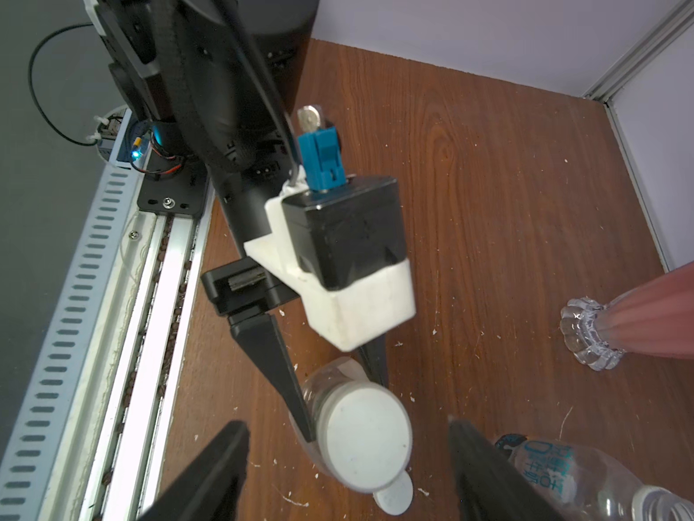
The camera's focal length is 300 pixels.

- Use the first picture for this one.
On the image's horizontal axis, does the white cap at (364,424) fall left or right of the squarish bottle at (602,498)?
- left
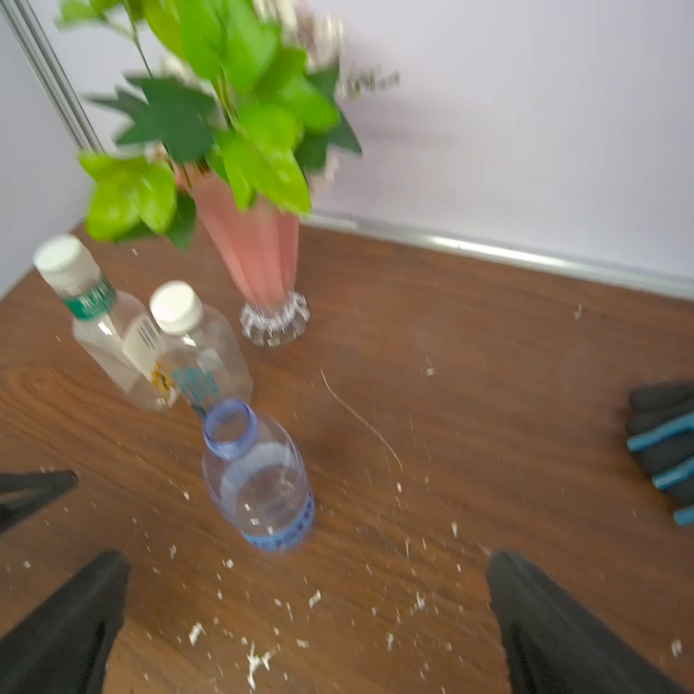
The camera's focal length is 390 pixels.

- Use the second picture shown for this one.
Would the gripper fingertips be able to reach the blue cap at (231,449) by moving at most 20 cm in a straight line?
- yes
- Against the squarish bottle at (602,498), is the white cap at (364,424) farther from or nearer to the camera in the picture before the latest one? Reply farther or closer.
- closer
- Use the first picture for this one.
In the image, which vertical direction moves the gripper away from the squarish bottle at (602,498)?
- up
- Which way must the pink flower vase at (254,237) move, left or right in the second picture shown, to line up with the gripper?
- right
